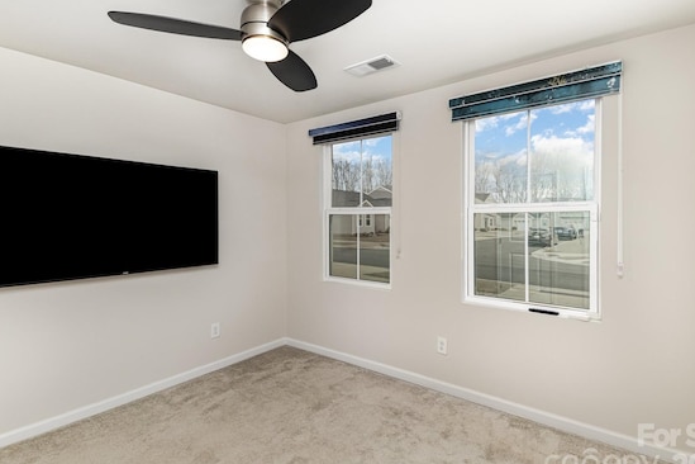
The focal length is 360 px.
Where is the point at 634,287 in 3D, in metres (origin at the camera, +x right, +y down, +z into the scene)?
(1.72, 0.33, 2.11)

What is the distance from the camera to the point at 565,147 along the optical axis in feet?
7.90

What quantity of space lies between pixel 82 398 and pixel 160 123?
2.16m

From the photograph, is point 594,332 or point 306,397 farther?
point 306,397

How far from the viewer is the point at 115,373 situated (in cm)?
287

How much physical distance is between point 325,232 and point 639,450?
2.96m

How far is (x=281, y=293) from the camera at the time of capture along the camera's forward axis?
4.16 meters

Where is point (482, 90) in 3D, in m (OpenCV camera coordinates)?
(1.02, -1.06, 2.68)

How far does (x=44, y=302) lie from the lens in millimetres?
2550

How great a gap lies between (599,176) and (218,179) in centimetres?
308

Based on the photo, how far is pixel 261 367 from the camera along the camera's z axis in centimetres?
356

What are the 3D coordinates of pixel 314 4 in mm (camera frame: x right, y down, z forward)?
(-125, -879, 1402)

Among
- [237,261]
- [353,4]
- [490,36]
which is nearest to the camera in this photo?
[353,4]

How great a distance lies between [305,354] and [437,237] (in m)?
1.93

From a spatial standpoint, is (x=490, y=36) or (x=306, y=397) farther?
(x=306, y=397)

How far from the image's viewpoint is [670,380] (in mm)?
2019

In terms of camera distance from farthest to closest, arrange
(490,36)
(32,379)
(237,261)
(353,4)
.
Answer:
(237,261), (32,379), (490,36), (353,4)

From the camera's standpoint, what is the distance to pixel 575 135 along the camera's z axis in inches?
93.0

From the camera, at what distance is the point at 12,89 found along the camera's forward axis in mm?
2408

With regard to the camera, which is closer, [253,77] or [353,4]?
[353,4]

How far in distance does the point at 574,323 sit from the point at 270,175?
10.2 feet

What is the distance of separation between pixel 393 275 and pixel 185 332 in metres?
1.91

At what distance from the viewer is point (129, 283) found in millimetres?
2957
